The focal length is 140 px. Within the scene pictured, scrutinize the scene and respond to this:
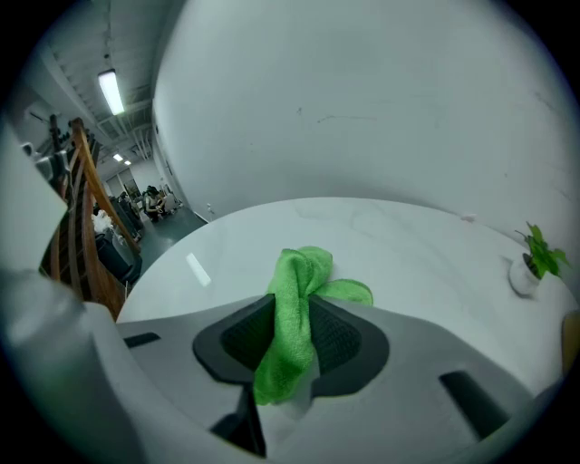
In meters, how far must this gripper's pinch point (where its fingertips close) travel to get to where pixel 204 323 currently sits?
0.065

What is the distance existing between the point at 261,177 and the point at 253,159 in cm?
8.7

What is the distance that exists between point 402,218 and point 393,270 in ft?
0.470

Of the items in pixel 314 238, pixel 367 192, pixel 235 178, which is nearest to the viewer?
pixel 314 238

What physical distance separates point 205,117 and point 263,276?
0.939 metres

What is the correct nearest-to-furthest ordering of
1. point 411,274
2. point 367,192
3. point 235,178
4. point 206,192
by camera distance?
point 411,274, point 367,192, point 235,178, point 206,192

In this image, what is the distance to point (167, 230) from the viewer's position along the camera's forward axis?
2.047 m

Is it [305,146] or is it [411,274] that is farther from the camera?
[305,146]

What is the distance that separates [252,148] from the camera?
1.668 ft

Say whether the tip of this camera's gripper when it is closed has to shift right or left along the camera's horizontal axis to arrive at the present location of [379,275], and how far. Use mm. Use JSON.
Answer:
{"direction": "right", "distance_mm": 125}

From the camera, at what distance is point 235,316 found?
0.067 m

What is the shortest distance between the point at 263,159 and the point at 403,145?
1.536 feet

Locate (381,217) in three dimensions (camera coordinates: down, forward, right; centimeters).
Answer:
(-1.9, 25.4, 18.4)

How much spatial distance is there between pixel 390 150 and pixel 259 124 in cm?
43.0

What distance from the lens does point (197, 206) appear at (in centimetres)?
182.8

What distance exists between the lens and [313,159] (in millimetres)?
383

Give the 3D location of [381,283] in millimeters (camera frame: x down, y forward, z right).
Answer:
(73, 152, 117)

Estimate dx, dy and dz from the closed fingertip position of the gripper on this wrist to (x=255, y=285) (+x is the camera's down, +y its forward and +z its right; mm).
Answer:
(29, 73, -45)

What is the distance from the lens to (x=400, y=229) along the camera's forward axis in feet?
0.714

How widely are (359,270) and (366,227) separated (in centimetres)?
9.9

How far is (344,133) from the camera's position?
0.944 ft

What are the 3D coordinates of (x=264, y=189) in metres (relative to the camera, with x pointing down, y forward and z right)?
(-0.173, 0.610, -0.128)

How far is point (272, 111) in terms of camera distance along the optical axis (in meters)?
0.361

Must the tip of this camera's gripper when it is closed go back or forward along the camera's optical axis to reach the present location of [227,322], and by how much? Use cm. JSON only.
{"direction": "back", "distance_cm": 4.7}

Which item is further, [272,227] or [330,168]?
[330,168]

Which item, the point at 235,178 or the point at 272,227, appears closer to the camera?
the point at 272,227

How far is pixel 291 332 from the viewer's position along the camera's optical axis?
0.088 metres
